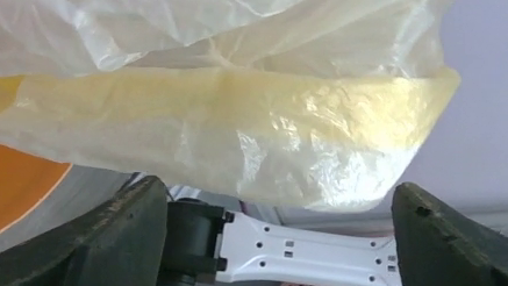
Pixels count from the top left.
1. By how much should the gripper move forward to bring its tips level with the trash bag at (154, 9)?
2.8 centimeters.
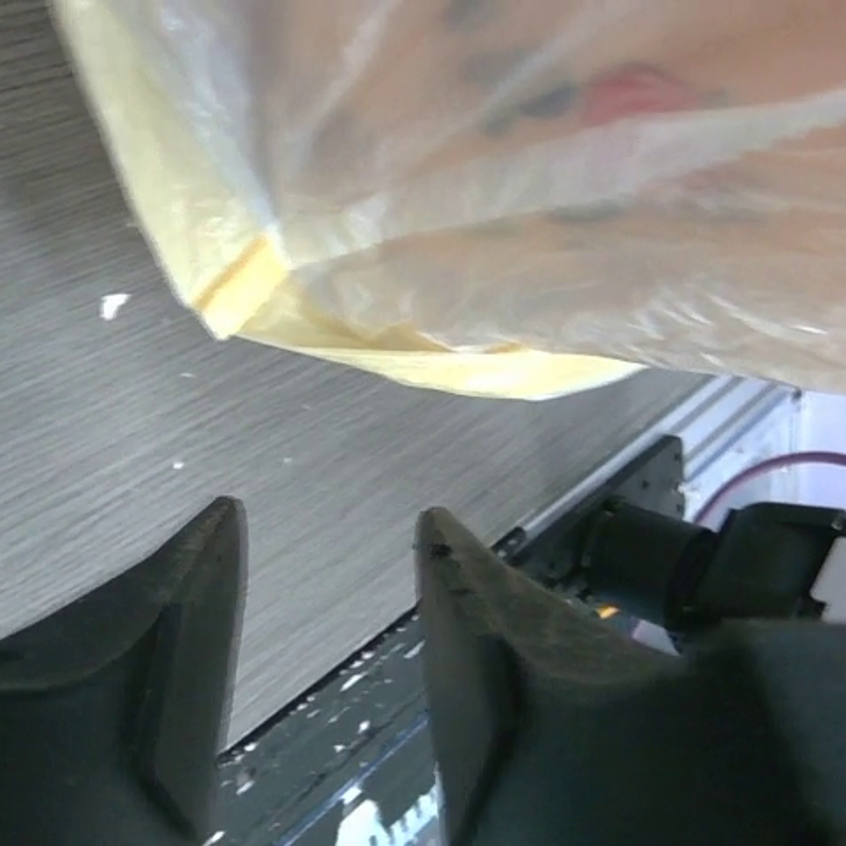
2. By how much should the gripper move forward to bring its tips level with the trash bag at (492, 198)?
3.4 centimeters.
